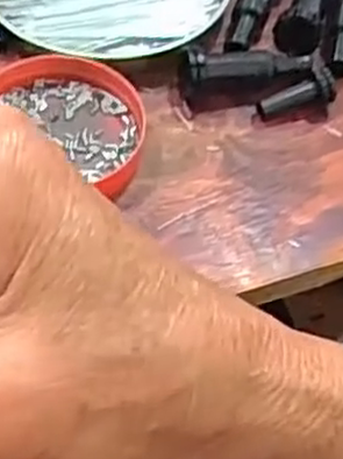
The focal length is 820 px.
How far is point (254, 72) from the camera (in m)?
0.396
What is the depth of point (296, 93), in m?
0.397
